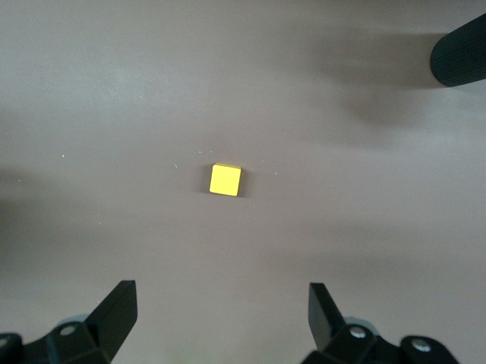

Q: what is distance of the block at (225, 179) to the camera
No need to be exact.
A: About 519 millimetres from the camera.
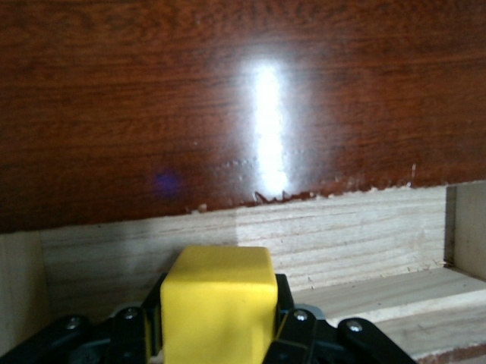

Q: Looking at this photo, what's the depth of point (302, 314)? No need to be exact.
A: Maybe 114 millimetres.
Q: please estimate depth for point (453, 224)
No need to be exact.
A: It's about 243 millimetres away.
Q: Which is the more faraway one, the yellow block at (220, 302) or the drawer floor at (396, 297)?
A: The drawer floor is further away.
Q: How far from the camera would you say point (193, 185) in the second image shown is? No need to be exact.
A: The camera is 109 millimetres from point (193, 185) in the second image shown.
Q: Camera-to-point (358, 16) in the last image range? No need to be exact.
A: It's about 118 millimetres away.
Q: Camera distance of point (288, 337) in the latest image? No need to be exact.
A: The depth is 101 millimetres.
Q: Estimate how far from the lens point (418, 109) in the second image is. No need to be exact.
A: Somewhere near 128 millimetres.
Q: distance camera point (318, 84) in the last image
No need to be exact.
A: Its depth is about 117 millimetres.
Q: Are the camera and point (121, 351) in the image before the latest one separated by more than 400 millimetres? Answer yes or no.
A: Yes.
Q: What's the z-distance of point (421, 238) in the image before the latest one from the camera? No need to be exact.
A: Somewhere near 583 millimetres.
